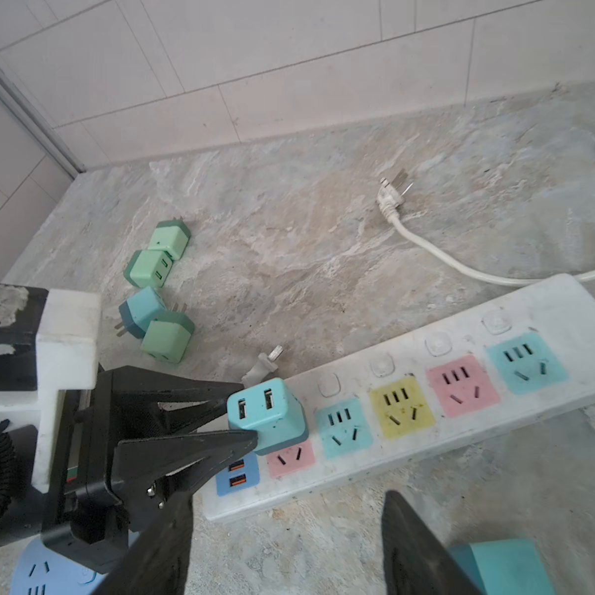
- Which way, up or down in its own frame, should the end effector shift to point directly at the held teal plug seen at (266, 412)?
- down
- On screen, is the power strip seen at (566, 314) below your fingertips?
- no
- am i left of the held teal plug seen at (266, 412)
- no
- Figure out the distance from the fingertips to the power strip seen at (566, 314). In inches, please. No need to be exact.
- 10 in
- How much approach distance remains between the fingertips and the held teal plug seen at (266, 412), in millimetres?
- 96 mm
